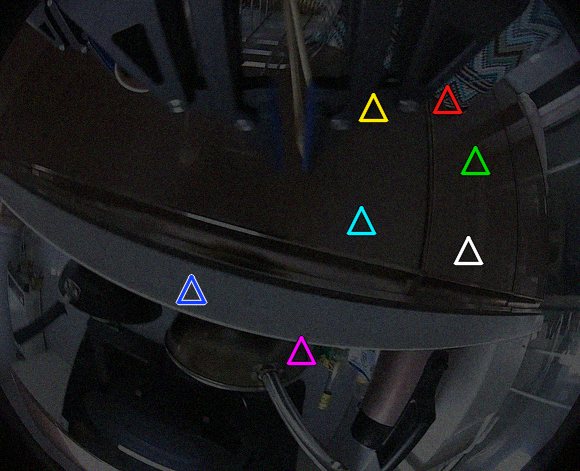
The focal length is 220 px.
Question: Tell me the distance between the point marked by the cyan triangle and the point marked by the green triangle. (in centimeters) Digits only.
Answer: 23.3

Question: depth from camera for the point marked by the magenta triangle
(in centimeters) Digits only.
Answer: 41.7

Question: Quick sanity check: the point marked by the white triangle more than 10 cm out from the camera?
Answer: Yep.

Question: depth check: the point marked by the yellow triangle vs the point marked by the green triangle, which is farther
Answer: point marked by the green triangle

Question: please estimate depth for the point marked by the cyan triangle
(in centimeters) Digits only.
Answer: 19.5

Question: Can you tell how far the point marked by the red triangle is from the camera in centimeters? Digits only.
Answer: 22.4

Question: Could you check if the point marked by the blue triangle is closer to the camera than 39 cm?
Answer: Yep.

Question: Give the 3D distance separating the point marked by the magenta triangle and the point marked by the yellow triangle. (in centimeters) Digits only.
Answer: 46.1

